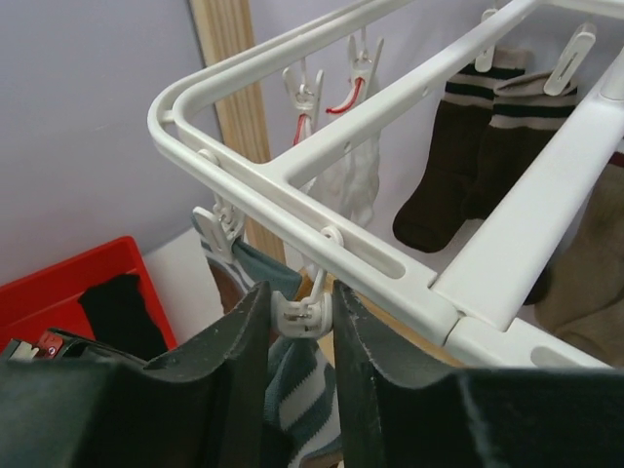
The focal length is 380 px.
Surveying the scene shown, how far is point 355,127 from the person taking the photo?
0.183m

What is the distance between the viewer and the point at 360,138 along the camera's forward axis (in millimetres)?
187

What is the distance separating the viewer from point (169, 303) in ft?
2.298

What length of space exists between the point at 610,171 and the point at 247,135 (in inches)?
13.40

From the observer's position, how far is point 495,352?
10.4 centimetres

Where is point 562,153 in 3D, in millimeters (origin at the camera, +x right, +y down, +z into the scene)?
(111, -37, 168)

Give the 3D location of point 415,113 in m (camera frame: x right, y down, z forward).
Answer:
(0.134, -0.160, 0.492)

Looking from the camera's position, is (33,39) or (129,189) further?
(129,189)

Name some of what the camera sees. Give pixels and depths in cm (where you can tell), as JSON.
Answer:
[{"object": "hanger", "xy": [390, 268]}, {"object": "white clip", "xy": [304, 314], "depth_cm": 13.4}]

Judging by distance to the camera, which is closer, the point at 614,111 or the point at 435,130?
the point at 614,111

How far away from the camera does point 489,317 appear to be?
0.368ft

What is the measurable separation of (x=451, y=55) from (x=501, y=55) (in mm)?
165

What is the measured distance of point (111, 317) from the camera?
0.670 m

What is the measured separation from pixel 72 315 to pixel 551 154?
76.6 cm

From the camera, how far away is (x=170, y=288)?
2.383 ft

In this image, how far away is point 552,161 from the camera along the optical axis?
16.5 cm

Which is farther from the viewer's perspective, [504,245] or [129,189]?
[129,189]

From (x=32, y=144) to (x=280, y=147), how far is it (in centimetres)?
41.7
